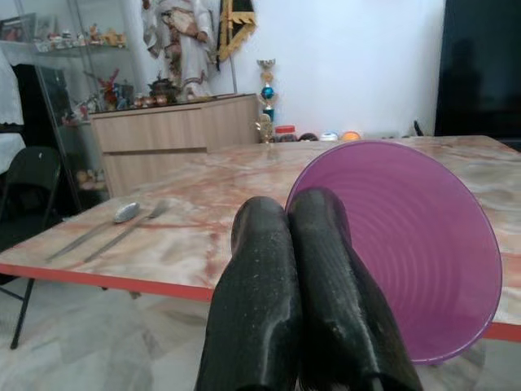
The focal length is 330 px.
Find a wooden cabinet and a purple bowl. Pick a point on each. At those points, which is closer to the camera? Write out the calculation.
Wooden cabinet: pixel (176, 133), depth ~ 129.4 cm
Purple bowl: pixel (407, 245), depth ~ 13.8 cm
Compare the depths: 13.8 < 129.4
Answer: purple bowl
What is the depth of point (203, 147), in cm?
127.5
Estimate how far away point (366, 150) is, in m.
0.126
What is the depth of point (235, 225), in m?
0.103
